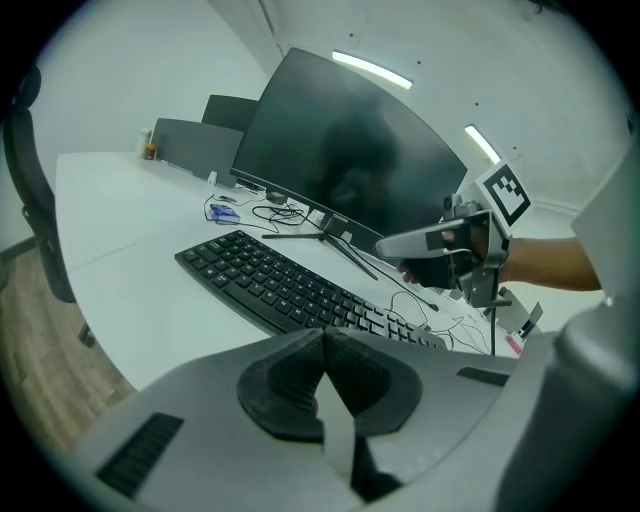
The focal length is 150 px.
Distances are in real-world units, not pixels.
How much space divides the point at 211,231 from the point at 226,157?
1.581 ft

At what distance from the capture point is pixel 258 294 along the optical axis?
0.539 feet

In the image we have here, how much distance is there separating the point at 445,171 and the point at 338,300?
49.2cm

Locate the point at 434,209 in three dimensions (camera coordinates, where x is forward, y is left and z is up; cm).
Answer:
(40.4, -35.8, 14.2)

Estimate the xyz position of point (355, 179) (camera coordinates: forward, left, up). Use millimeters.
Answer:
(352, -85, 188)

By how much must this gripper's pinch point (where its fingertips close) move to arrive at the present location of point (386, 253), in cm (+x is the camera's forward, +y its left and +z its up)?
(5.1, -6.4, 5.4)

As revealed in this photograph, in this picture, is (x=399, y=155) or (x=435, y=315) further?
(x=435, y=315)

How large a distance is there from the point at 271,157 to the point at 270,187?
0.237 feet

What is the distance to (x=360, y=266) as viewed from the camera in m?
0.45

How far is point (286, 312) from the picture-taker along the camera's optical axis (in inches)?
6.33

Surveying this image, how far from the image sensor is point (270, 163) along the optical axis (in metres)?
0.32

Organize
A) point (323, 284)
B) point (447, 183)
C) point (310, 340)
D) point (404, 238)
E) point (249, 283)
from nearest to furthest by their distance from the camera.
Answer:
1. point (310, 340)
2. point (404, 238)
3. point (249, 283)
4. point (323, 284)
5. point (447, 183)

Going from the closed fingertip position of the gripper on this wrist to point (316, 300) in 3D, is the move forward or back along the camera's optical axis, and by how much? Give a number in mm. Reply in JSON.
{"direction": "forward", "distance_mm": 83}

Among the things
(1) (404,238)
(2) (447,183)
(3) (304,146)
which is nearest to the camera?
(1) (404,238)

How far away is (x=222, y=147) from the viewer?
0.50m

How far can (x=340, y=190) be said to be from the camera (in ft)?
1.19

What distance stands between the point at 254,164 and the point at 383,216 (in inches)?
14.38

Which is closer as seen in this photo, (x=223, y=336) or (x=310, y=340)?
(x=310, y=340)

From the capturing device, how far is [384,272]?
51.2cm

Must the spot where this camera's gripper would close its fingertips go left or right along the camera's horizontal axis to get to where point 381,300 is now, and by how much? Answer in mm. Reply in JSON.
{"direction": "right", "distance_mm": 130}

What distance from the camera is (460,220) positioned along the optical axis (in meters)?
0.12

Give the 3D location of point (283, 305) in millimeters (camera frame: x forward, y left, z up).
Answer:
(167, 44, -59)

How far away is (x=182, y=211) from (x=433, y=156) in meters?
0.67

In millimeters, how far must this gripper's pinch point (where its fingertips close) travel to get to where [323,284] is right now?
120

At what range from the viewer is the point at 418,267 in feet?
0.56

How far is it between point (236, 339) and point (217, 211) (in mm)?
308
